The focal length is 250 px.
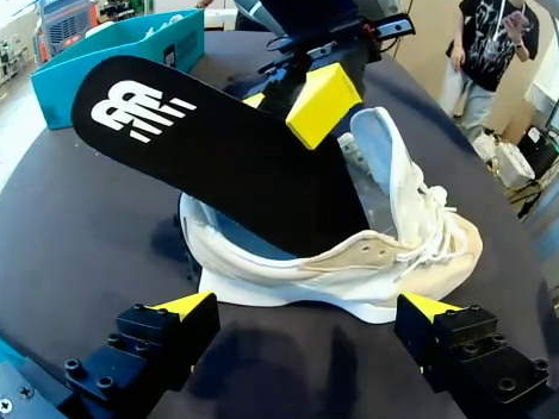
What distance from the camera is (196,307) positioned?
0.091m

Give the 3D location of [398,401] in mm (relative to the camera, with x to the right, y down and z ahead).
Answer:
(97, 173, 155)

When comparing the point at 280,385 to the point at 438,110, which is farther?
the point at 438,110

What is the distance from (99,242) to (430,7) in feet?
7.912

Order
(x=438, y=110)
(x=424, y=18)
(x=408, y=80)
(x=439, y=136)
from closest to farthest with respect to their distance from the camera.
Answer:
(x=439, y=136), (x=438, y=110), (x=408, y=80), (x=424, y=18)

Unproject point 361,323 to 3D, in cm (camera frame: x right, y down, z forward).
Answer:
(7.2, 10.5, 20.5)

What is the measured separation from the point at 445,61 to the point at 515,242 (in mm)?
2233

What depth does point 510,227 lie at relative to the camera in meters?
0.285

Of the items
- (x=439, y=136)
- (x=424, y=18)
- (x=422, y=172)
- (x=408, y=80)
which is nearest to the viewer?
(x=422, y=172)

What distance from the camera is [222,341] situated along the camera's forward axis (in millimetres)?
190

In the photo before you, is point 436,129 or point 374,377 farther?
point 436,129

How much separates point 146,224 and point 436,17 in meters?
2.392

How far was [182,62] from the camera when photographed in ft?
1.483

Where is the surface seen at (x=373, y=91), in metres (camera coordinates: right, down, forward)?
(0.214, -0.277, 0.512)

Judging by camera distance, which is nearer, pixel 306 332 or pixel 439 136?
pixel 306 332

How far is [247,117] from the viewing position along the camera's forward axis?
0.372 feet

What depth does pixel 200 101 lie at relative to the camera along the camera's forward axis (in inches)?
4.00

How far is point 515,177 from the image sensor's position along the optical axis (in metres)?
1.419

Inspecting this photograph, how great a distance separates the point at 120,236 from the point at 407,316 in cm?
27.7

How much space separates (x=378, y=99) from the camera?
48.6 centimetres

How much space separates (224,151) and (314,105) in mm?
47

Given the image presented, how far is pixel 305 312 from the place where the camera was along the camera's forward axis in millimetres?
211
